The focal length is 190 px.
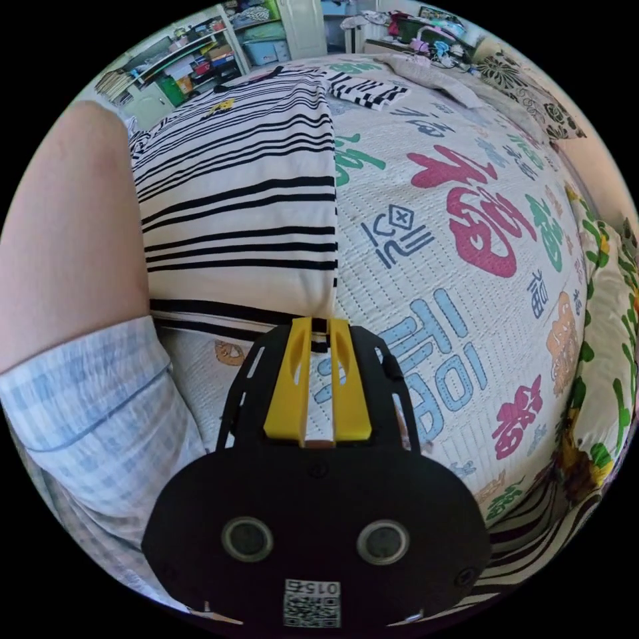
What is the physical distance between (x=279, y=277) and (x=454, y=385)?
18.4 centimetres

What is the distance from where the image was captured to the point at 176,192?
0.17 m

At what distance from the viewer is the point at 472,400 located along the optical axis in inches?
5.40

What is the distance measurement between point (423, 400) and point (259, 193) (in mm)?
249

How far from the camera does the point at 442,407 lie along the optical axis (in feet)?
0.46

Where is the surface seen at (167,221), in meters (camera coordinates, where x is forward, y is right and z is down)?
(0.168, -0.195, -0.131)

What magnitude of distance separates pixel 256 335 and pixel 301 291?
5.2cm

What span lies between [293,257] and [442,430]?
0.21m

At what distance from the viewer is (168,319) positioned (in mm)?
159

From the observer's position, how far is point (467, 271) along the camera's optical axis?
0.459 feet

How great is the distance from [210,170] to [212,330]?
199 mm

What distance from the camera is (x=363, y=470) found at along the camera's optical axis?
0.04 meters

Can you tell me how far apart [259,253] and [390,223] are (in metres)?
0.12

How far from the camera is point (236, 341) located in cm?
15.4

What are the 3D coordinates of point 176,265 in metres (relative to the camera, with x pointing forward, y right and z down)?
(0.162, -0.156, -0.064)

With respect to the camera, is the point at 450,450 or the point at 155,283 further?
the point at 155,283

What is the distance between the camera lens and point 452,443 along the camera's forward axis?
137 millimetres

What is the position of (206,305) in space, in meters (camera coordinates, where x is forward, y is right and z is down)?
(0.155, -0.106, -0.018)

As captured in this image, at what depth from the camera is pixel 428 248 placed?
14.3cm
